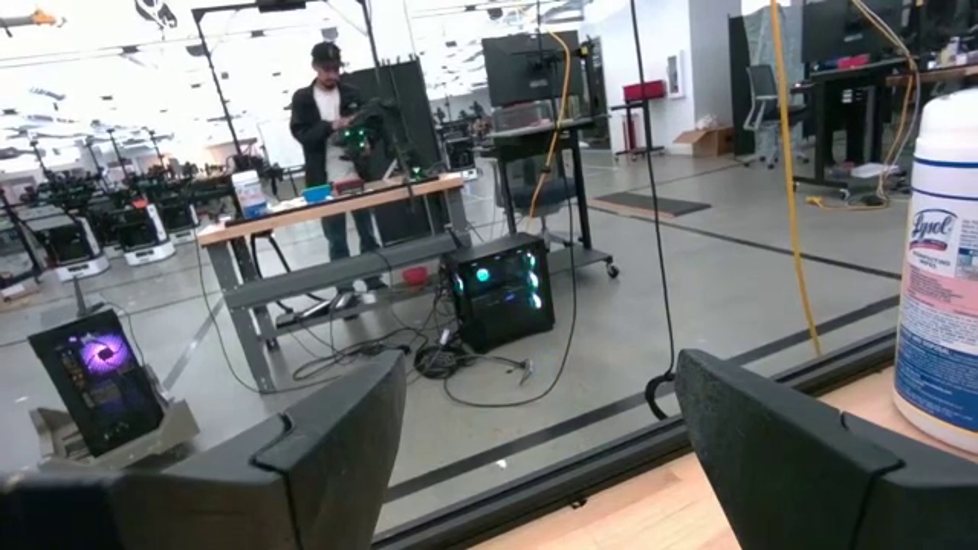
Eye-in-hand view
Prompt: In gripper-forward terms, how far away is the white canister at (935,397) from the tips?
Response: About 15.0 cm.

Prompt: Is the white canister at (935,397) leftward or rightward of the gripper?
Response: Right.

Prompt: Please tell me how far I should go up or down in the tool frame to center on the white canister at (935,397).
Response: Down by 10.7 cm.

